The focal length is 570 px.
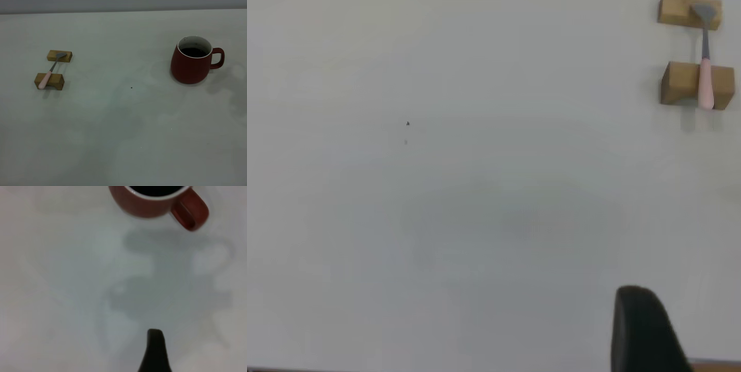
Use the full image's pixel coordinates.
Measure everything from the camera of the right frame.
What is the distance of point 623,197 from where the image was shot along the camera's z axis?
513 mm

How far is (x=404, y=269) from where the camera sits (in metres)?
0.488

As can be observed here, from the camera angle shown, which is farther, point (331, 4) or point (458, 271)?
point (331, 4)

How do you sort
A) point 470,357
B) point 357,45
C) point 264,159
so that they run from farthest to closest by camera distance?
point 357,45 > point 264,159 > point 470,357

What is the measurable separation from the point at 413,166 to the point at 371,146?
1.83 inches

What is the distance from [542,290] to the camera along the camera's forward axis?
47.6cm

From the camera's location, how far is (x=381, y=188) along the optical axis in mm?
523

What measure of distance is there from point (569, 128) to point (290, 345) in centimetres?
30.9

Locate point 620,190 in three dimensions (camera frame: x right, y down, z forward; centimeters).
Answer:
(11.6, 0.5, 51.6)

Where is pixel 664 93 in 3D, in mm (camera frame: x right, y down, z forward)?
(163, -88, 546)

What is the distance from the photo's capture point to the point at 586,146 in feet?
1.764

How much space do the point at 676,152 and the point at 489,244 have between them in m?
0.197

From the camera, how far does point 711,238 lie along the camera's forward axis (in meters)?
0.494

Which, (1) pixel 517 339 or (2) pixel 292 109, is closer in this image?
(1) pixel 517 339

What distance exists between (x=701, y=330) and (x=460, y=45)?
1.172ft

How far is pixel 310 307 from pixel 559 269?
210mm

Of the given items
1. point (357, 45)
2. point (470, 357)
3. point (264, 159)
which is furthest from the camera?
point (357, 45)

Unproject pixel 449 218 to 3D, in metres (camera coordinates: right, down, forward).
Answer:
(-0.039, 0.029, 0.508)

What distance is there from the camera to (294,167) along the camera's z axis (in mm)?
534

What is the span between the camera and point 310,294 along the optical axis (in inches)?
18.91

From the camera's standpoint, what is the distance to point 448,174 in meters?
0.527

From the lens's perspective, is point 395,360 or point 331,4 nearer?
point 395,360

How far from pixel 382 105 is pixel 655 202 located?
0.275 meters
